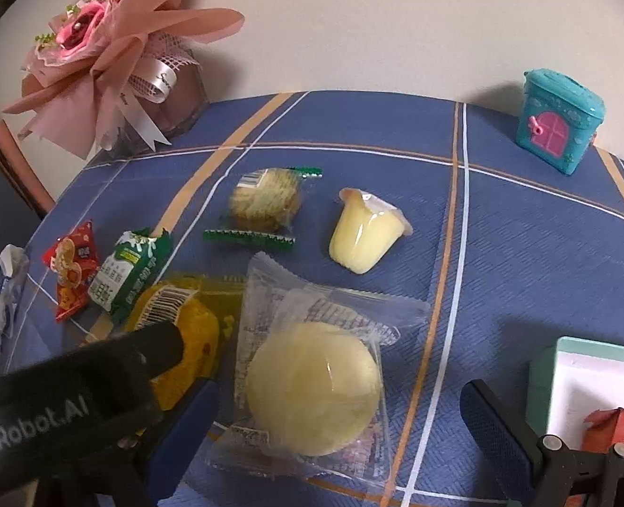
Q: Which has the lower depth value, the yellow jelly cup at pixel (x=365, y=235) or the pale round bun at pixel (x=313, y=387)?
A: The pale round bun, by the look of it.
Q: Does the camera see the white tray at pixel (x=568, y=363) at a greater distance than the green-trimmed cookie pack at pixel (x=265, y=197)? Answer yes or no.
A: No
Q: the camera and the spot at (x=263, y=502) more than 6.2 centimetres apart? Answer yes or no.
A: Yes
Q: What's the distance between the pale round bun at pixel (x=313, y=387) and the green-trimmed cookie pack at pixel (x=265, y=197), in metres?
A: About 0.131 metres, straight-line.
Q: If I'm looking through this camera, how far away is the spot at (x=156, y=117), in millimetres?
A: Estimated at 300 millimetres.
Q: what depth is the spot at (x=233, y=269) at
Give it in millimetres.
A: The camera is 182 millimetres from the spot at (x=233, y=269).
